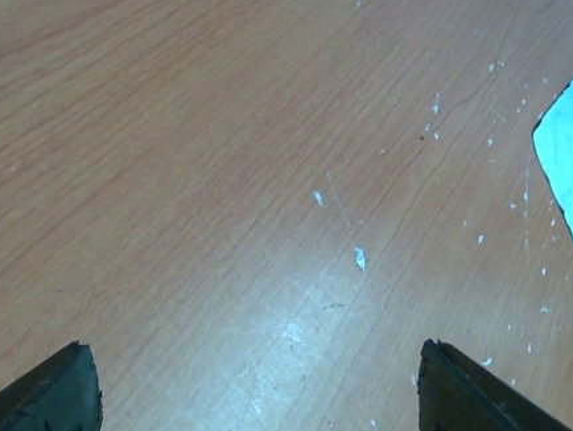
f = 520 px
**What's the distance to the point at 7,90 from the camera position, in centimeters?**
16.0cm

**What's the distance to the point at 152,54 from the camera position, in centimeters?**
19.5cm

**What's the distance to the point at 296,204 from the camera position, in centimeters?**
23.5cm

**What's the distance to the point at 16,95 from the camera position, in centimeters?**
16.2cm

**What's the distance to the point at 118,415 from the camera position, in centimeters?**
17.4cm

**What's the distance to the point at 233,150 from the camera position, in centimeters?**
21.5cm

